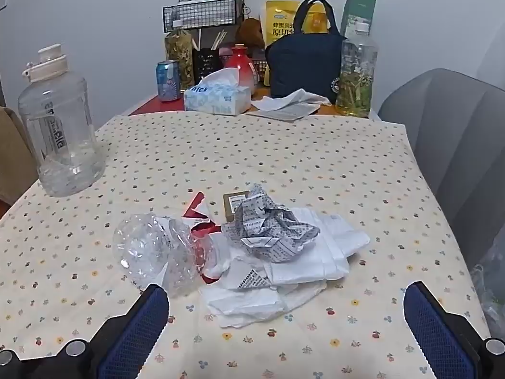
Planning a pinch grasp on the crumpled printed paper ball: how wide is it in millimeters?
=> That'd be about 64 millimetres.
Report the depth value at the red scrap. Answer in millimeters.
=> Approximately 346 millimetres.
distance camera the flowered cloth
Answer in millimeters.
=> 198 millimetres or so.
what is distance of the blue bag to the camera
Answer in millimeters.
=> It's 689 millimetres away.
